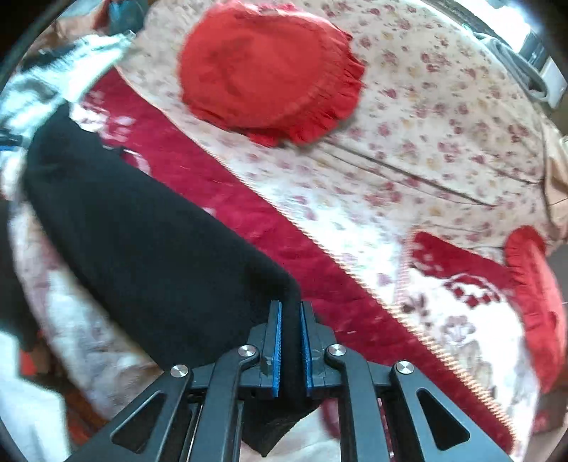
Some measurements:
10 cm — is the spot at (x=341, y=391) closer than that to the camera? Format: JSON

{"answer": true}

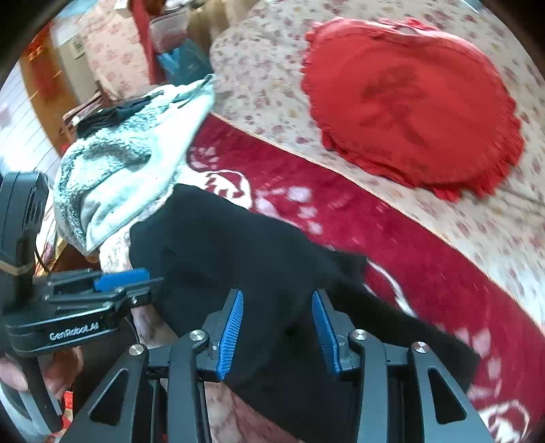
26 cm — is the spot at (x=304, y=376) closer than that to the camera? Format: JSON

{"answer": true}

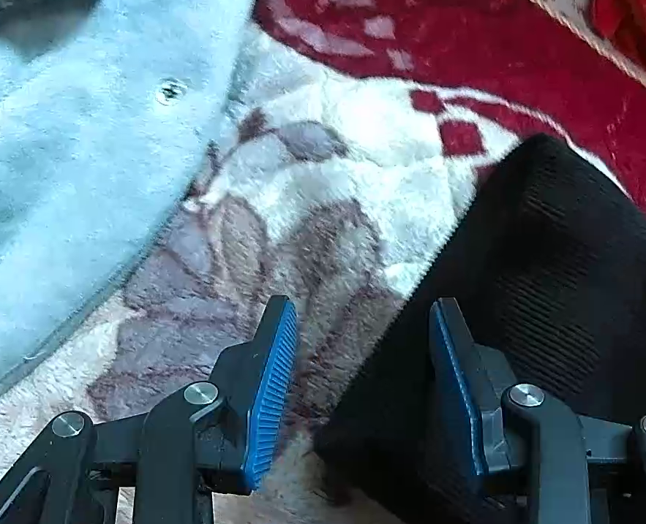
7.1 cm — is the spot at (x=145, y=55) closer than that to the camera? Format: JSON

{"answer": false}

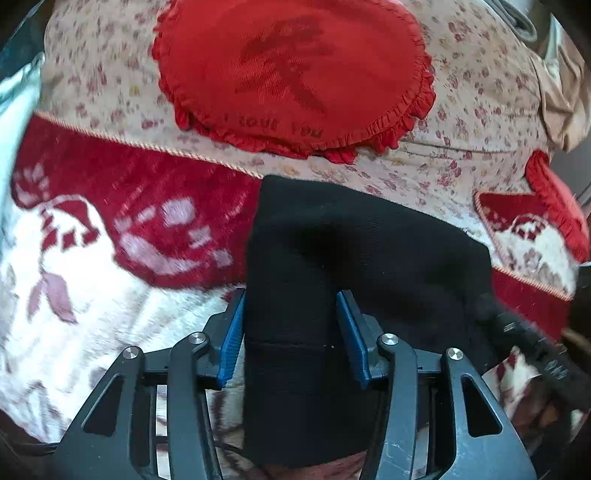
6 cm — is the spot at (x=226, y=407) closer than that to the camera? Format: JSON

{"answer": false}

